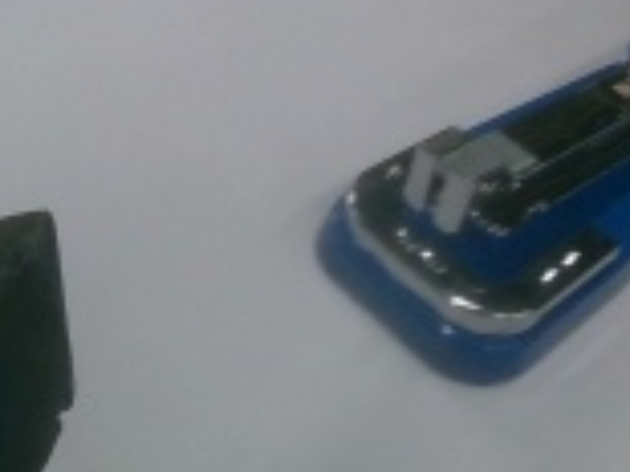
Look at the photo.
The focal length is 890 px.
Q: What's nearer the camera in this picture, the surface at (441, 2) or the surface at (412, 242)?
A: The surface at (412, 242) sits closer.
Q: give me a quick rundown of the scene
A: A blue object with shiny metal parts, which looks like a stapler, lies on a plain pale surface and runs off the right edge. A dark piece, likely a gripper finger, pokes in at the left edge. The picture is fairly blurry and nothing else is on the surface.
Q: Quick one: depth of the surface at (485, 111)?
A: 25.6 centimetres, roughly.
Q: Tell me the distance between the camera and the stapler at pixel (571, 181).
A: Estimated at 20.0 centimetres.
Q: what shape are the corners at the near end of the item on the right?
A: They're rounded off.
Q: How far back is the surface at (140, 148) relative to the surface at (567, 408), as seen by the camera?
A: Around 3.9 centimetres deeper.
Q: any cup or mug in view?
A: No, none in view.
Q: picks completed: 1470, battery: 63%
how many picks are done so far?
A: 1470 picks are completed.
